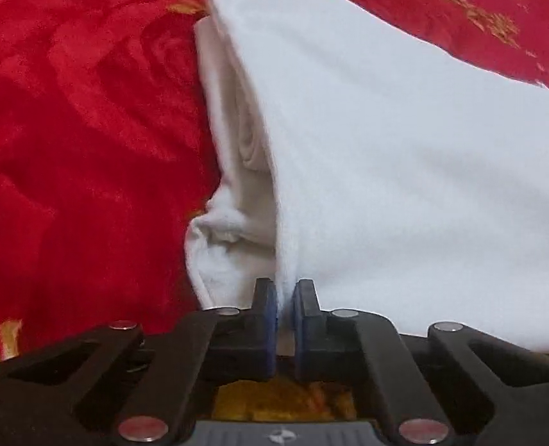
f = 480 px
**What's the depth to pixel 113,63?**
264 mm

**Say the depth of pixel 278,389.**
208 mm

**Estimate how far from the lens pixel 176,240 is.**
223 mm

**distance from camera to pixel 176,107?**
263 mm

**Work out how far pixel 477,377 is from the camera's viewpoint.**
75 mm

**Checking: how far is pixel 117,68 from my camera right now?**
262 mm

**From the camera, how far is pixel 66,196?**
211 mm

